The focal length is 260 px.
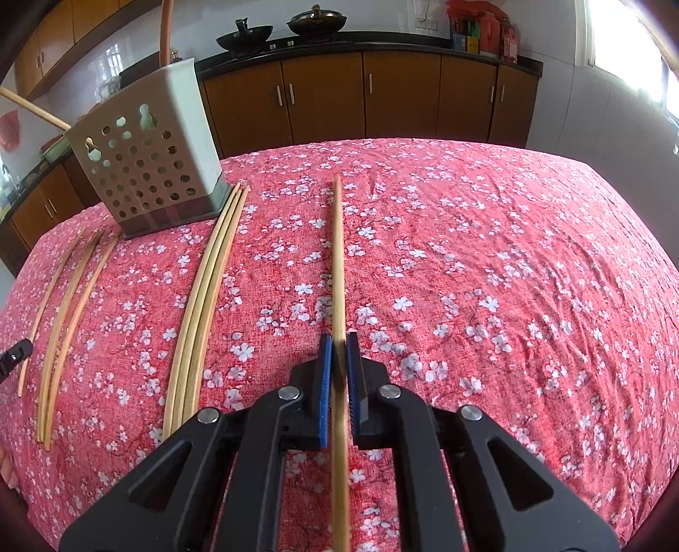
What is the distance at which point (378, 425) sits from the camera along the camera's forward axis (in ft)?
0.212

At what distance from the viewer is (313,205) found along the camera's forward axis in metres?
0.215

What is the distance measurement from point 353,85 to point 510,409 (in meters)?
1.352

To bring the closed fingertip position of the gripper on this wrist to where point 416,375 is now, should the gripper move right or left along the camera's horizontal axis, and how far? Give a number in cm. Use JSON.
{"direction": "right", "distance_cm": 3.7}

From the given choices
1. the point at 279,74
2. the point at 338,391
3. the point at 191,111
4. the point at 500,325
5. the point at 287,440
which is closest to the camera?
the point at 287,440

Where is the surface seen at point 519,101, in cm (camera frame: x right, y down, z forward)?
(112.7, -109.1, 106.3)

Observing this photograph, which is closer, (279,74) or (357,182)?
(357,182)

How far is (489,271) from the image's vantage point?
15.7 centimetres

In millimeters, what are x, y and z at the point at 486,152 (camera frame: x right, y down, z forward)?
(204, -170, 291)

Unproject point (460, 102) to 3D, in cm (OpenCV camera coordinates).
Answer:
(67.1, -96.4, 110.4)

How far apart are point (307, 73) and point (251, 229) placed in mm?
1171

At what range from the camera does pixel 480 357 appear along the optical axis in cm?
12.0

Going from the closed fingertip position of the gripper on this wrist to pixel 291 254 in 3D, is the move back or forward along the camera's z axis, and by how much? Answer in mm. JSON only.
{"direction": "forward", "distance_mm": 49}

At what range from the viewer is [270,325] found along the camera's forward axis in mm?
143

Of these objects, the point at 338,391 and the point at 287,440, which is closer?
the point at 287,440

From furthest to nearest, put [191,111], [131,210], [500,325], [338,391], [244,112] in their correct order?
[244,112] → [131,210] → [191,111] → [500,325] → [338,391]

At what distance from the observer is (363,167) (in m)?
0.255

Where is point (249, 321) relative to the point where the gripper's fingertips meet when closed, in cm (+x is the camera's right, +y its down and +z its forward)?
(-5.3, -1.0, 1.6)

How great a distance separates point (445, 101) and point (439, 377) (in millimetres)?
1502

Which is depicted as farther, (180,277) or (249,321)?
(180,277)

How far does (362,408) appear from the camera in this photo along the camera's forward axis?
6.9 cm

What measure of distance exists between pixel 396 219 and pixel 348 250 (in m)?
0.049

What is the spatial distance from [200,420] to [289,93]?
1.326 meters

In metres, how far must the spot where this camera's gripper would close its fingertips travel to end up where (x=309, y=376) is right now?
0.045

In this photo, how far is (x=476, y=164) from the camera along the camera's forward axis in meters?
0.263

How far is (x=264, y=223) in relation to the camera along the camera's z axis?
0.203m

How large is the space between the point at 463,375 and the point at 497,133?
1.756 metres
